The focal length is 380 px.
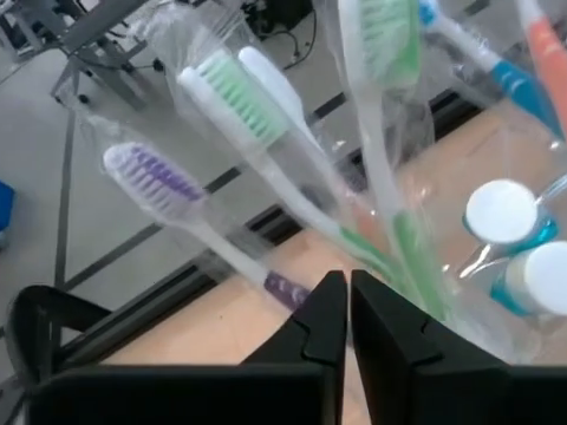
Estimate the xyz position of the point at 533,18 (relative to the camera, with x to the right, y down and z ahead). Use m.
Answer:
(0.095, -0.074, 0.139)

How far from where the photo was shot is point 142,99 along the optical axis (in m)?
2.50

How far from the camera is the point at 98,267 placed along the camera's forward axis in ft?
5.99

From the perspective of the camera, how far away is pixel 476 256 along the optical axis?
210 mm

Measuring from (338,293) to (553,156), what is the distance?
20.6 cm

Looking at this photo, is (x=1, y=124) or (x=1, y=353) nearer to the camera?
(x=1, y=353)

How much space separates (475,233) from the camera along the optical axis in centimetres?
12.7

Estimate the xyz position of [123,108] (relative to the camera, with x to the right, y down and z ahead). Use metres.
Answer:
(-1.043, -0.684, 2.580)

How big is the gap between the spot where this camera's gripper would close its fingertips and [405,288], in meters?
0.03

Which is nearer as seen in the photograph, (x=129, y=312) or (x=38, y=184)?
(x=129, y=312)

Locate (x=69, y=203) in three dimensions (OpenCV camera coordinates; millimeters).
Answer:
(-1221, -50, 2263)

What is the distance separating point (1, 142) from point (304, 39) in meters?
2.76

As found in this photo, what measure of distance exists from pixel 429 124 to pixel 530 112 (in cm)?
10.8

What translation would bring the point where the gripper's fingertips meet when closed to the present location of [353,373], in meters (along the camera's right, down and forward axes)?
(0.022, 0.070, 0.102)

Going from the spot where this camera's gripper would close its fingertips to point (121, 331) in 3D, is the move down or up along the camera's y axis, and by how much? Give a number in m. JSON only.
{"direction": "down", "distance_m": 0.070}

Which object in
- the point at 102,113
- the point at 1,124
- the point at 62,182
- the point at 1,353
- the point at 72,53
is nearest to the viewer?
the point at 1,353

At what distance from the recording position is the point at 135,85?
8.756 feet

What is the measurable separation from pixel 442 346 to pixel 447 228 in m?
0.18

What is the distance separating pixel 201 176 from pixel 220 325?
5.199ft

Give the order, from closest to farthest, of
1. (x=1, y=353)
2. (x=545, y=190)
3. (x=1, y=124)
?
(x=545, y=190) < (x=1, y=353) < (x=1, y=124)

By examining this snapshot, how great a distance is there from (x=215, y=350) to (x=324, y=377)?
0.24 meters

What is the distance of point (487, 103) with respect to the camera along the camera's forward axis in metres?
0.26

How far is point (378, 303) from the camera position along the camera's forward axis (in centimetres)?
8.1

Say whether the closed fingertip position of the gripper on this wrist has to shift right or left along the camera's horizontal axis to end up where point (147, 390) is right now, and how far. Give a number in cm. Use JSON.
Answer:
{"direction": "left", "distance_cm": 3.0}

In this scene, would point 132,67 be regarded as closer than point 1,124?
Yes

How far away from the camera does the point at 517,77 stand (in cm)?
14.8

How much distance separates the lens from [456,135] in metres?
0.26
